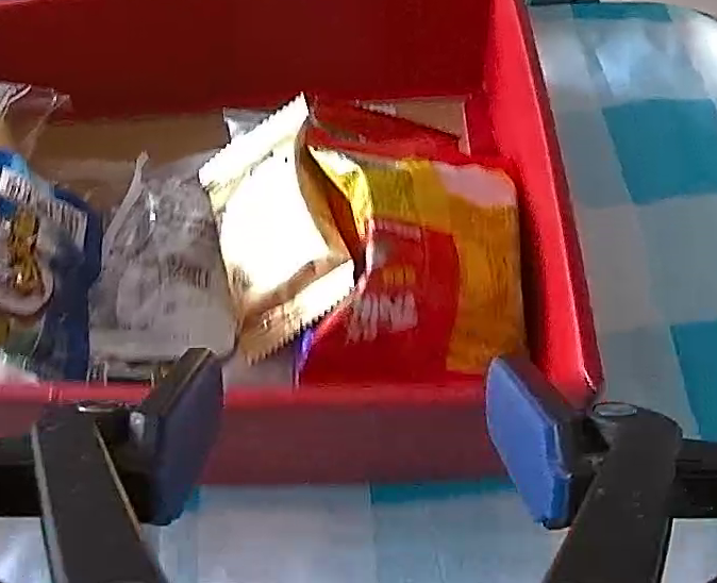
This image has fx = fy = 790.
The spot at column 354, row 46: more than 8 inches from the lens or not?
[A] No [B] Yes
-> B
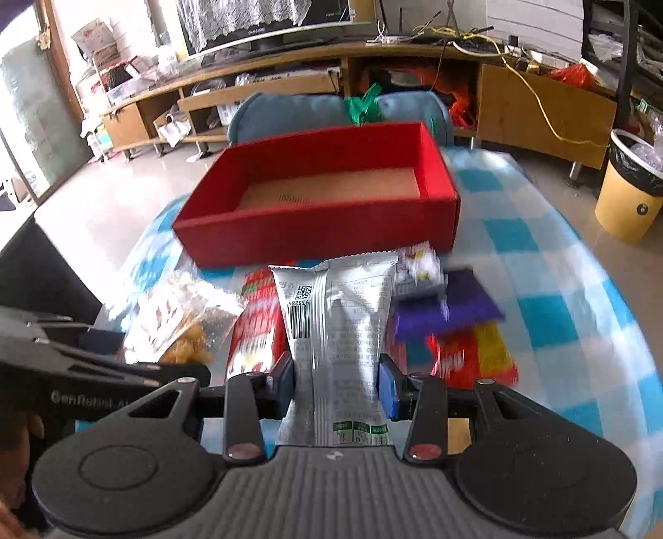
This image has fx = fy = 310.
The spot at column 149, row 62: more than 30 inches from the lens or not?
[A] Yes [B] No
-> A
